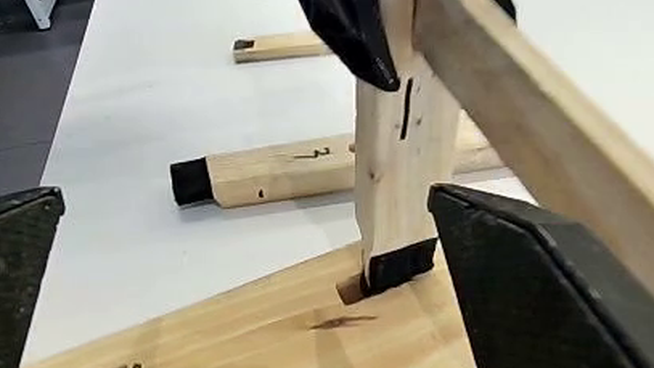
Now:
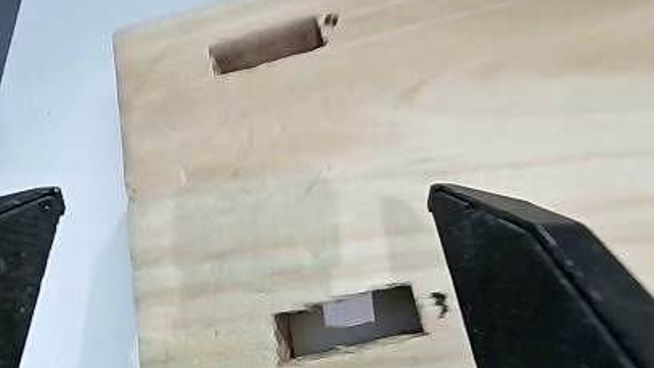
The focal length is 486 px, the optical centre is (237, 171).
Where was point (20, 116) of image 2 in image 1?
hidden
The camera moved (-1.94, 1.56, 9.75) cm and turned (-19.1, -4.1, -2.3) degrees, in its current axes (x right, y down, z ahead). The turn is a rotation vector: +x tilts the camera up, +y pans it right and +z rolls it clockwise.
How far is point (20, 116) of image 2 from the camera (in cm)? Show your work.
Same point in image 1: hidden, so can't triangulate
Estimated depth ~ 21.8 cm
